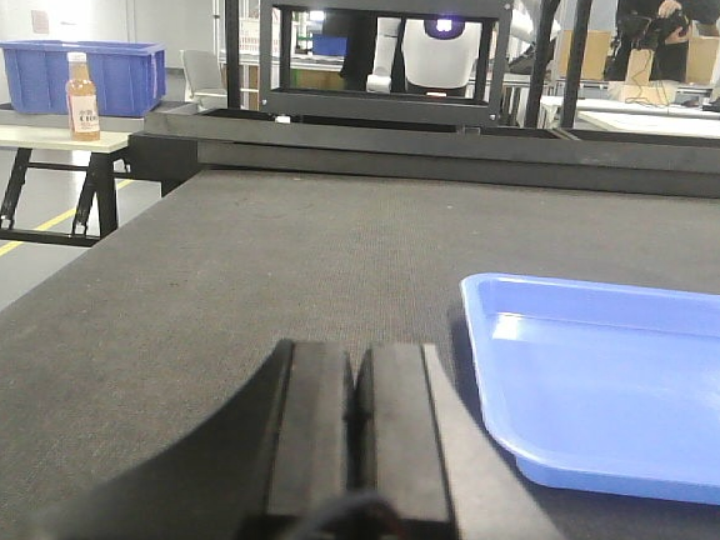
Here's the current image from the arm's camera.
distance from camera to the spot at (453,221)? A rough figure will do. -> It's about 81 cm away.
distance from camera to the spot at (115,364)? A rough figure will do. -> It's about 43 cm away.
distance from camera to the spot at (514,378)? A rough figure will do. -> It's about 45 cm away.
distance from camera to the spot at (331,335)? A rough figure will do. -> It's about 49 cm away.
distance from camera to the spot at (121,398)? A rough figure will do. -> It's about 39 cm away.
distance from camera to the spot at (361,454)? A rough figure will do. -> It's about 9 cm away.
